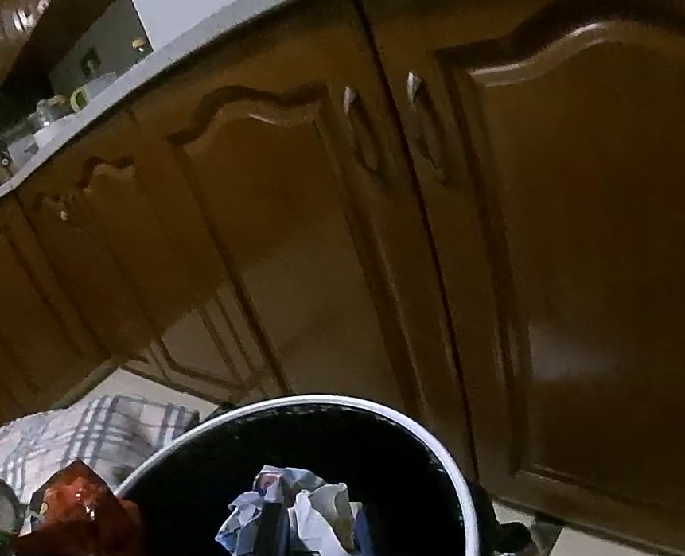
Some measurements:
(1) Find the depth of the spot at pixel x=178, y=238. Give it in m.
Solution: 0.833 meters, roughly.
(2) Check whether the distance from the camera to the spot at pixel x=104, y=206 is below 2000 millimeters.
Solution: Yep.
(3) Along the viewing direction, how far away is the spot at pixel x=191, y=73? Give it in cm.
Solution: Looks like 58.9 centimeters.
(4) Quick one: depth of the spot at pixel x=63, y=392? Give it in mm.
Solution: About 1420 millimeters from the camera.
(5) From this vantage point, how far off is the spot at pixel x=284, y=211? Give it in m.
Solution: The depth is 0.633 meters.
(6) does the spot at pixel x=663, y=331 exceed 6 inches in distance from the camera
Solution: Yep.
